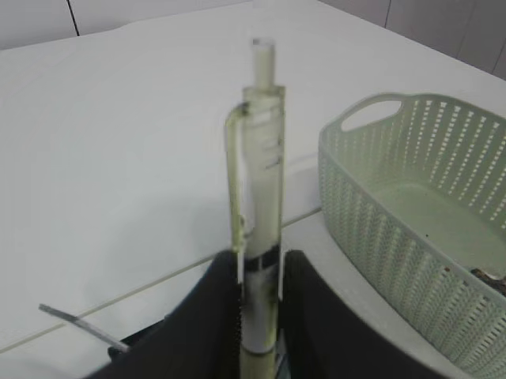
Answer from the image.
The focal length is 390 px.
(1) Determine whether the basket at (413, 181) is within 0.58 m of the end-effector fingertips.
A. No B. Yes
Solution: B
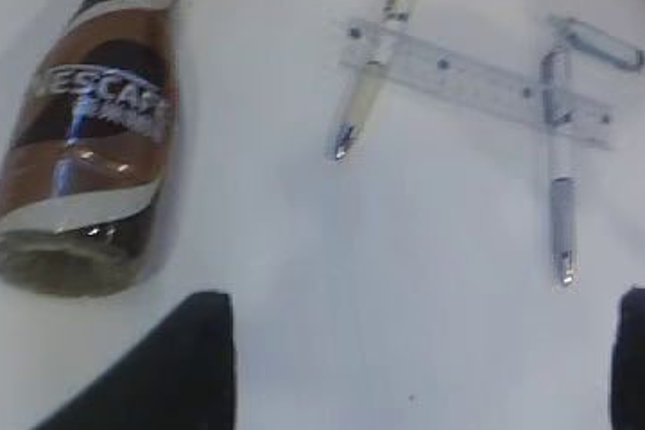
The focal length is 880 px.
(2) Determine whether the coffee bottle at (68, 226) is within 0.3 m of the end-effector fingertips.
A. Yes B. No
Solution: A
